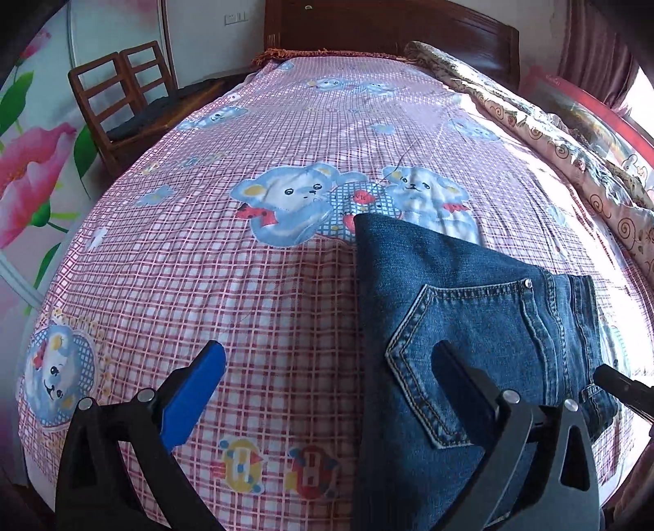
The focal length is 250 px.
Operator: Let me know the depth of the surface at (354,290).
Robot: 8.1 in
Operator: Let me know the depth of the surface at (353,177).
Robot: 12.0 in
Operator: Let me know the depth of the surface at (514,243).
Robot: 9.7 in
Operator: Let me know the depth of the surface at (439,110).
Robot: 21.7 in
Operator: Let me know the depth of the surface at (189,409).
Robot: 2.8 in
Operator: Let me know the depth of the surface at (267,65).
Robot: 33.3 in
